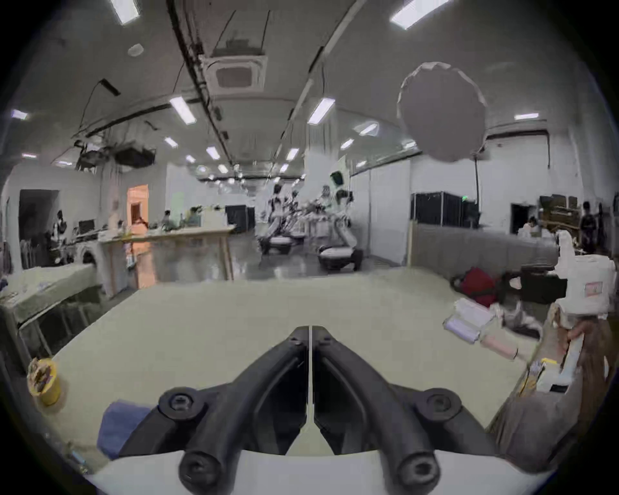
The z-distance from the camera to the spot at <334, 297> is 0.89 m.
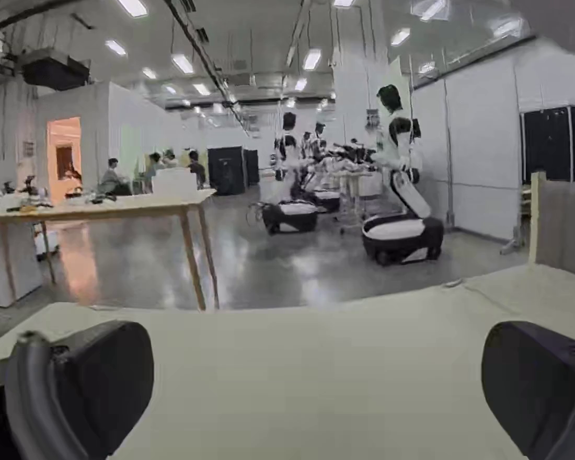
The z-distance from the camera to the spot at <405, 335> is 0.73 m.
